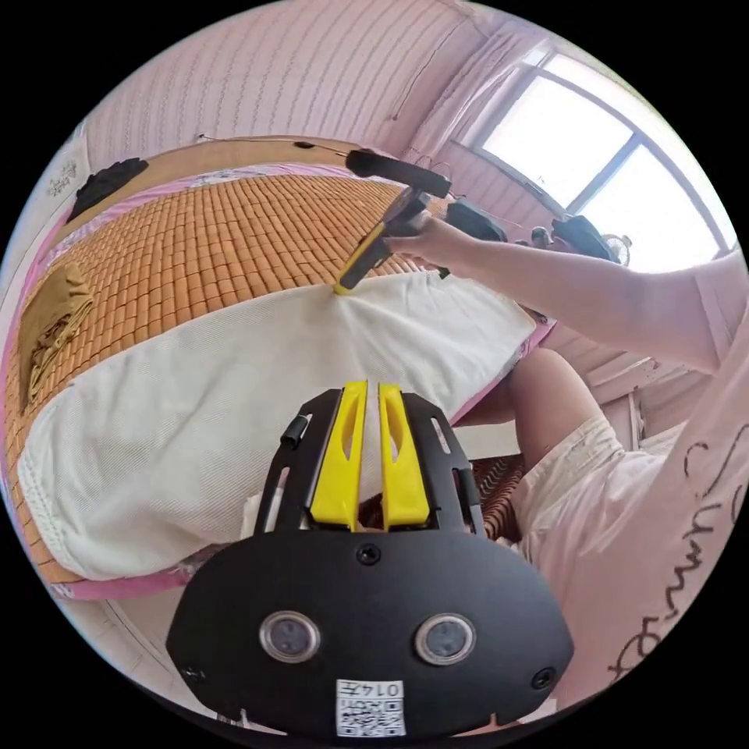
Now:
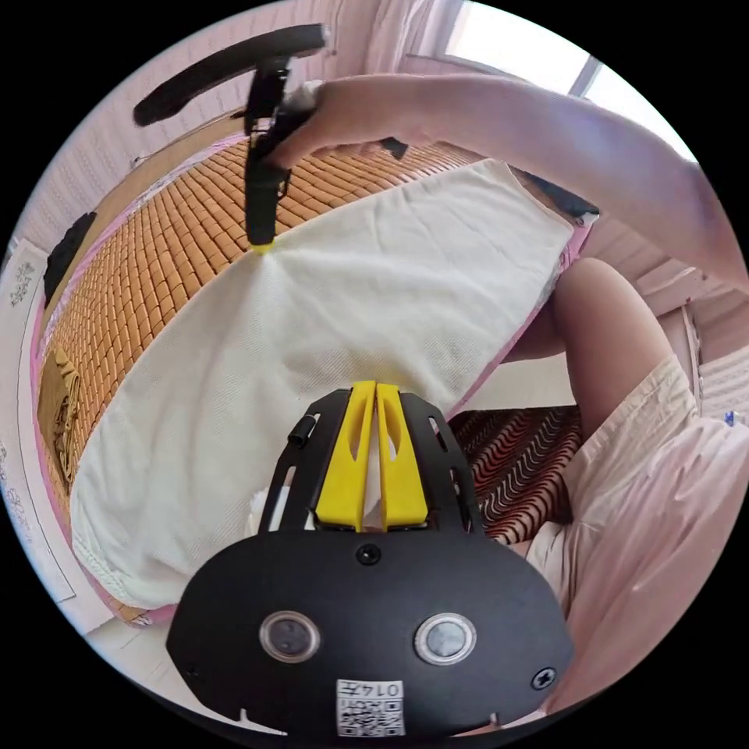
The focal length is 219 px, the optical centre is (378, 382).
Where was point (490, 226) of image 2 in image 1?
[477, 315]
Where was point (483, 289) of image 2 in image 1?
[466, 355]
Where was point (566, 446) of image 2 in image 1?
[512, 480]
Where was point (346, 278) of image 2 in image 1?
[384, 325]
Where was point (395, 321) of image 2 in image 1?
[411, 361]
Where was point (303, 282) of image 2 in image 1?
[356, 318]
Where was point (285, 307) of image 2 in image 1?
[342, 329]
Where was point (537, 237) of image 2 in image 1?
[508, 328]
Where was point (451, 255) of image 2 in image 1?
[449, 329]
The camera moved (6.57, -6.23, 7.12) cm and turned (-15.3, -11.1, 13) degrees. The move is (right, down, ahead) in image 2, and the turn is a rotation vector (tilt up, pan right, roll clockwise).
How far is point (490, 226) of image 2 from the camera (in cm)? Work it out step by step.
In image 1: (477, 315)
Lens distortion: too large to triangulate
Estimated depth ≈ 24.1 cm
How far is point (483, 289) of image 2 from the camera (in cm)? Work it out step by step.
In image 1: (466, 355)
Lens distortion: too large to triangulate
Estimated depth ≈ 20.2 cm
